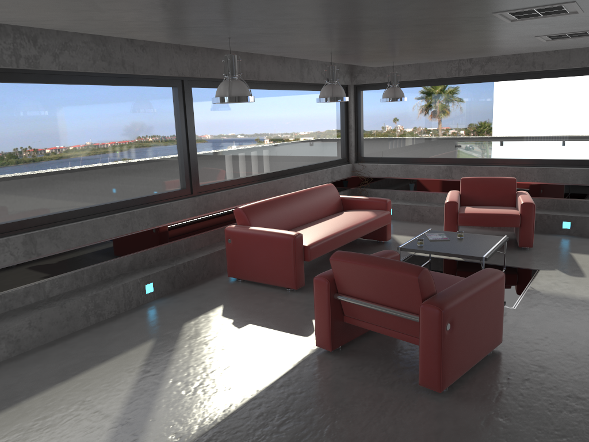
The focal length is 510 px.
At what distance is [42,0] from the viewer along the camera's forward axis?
2.88 metres

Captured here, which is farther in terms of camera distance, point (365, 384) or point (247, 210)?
point (247, 210)

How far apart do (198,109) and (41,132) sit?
85.0 inches

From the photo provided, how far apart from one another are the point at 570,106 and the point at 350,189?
3970mm

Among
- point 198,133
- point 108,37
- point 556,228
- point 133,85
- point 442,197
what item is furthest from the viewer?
point 442,197

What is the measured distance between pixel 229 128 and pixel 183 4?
13.2ft

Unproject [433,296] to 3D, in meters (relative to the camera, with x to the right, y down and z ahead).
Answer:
(0.97, 0.52, 3.57)

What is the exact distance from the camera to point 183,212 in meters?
6.37

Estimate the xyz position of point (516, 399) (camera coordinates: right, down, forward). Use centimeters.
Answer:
(151, 121, 345)

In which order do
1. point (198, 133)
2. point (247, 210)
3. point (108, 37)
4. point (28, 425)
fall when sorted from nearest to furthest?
point (28, 425) < point (108, 37) < point (247, 210) < point (198, 133)

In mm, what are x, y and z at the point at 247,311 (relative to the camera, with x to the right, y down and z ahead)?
(-487, 923, 5233)

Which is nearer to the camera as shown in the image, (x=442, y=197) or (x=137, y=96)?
(x=137, y=96)

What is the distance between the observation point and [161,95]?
6114 millimetres

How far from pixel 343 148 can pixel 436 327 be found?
22.3 ft

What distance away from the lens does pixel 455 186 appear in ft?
29.2

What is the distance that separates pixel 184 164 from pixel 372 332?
10.7ft

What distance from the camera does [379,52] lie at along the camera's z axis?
6109 millimetres

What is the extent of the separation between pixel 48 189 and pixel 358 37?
3.37m

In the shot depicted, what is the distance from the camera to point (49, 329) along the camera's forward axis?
15.3 ft

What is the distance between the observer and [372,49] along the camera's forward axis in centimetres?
585

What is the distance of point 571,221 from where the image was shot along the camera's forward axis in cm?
764

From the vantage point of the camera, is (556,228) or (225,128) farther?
(556,228)

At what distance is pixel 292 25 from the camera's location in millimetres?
4015
